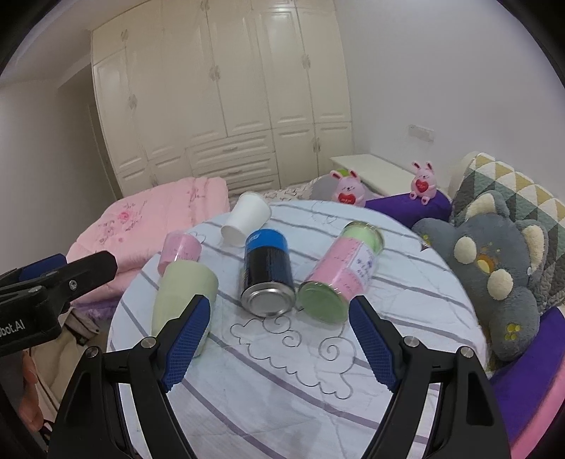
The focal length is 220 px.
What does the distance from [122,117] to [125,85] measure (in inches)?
12.44

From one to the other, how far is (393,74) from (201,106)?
4.989 feet

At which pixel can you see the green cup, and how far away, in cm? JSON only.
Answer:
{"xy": [184, 293], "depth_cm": 22.4}

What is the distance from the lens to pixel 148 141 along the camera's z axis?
1550mm

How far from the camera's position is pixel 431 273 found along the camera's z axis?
264 millimetres

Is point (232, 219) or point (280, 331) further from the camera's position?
point (232, 219)

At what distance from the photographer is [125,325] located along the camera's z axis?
25.6 centimetres

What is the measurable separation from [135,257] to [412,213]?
1.07m

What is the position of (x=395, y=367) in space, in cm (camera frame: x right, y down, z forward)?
(4.1, 4.5, 6.0)

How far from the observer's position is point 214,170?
1840mm

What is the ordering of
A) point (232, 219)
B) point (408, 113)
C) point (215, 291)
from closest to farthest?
point (215, 291)
point (232, 219)
point (408, 113)

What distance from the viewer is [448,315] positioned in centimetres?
20.2

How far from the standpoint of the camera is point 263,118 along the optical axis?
1664 millimetres

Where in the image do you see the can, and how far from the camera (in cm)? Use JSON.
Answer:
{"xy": [267, 272], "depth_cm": 24.4}

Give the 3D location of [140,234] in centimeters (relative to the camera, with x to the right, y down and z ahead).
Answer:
(-61.8, -3.3, 83.2)

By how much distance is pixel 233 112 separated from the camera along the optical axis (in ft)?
5.22

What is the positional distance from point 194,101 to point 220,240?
1.70 meters

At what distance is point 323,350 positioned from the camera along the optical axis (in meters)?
0.21

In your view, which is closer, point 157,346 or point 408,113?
point 157,346
